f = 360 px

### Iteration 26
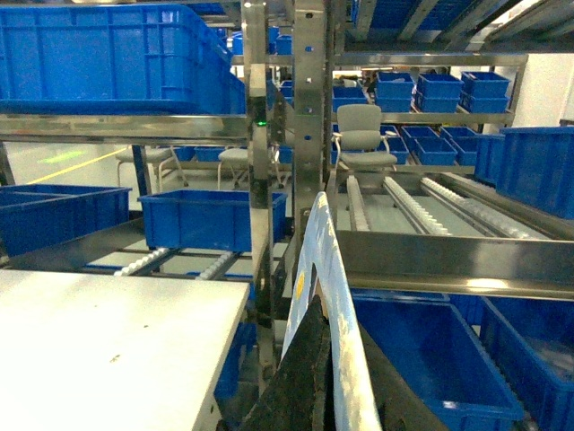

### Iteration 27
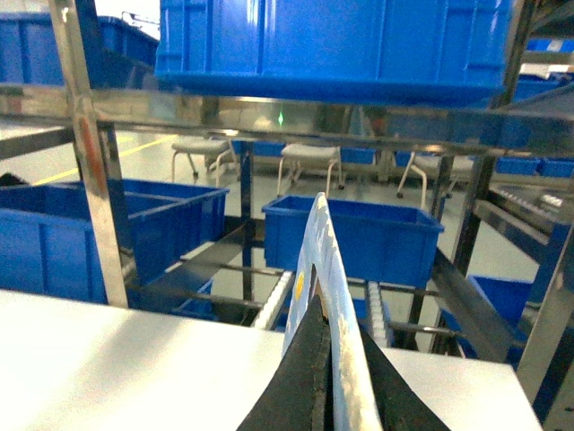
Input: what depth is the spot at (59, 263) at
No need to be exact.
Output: about 668 millimeters
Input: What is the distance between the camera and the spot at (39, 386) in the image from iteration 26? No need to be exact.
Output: about 489 millimeters
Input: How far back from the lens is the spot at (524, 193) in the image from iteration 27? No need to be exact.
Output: about 1137 millimeters
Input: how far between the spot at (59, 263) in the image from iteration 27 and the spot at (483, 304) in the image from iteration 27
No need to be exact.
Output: about 827 millimeters
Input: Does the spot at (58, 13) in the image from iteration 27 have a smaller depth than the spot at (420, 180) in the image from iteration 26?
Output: yes
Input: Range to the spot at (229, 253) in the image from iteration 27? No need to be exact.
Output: about 1127 millimeters
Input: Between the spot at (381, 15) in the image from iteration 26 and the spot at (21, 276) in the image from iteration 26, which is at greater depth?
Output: the spot at (381, 15) in the image from iteration 26
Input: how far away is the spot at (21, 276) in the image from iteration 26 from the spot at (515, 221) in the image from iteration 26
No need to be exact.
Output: about 1058 millimeters
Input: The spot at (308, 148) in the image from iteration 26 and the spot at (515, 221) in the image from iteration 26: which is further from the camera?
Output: the spot at (515, 221) in the image from iteration 26
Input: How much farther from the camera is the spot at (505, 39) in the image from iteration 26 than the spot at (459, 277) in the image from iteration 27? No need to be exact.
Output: 247 millimeters
